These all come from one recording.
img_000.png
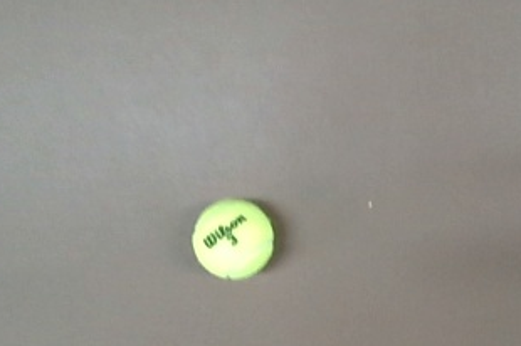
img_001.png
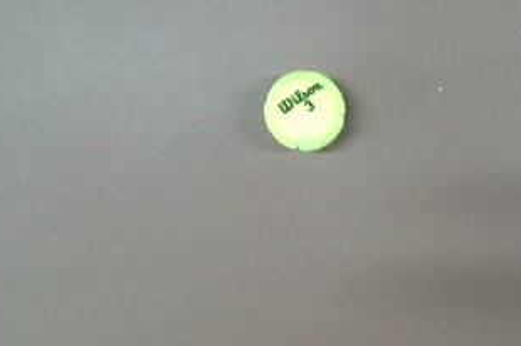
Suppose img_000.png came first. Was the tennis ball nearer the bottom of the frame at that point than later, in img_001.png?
yes
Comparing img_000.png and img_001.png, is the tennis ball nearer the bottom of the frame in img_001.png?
no
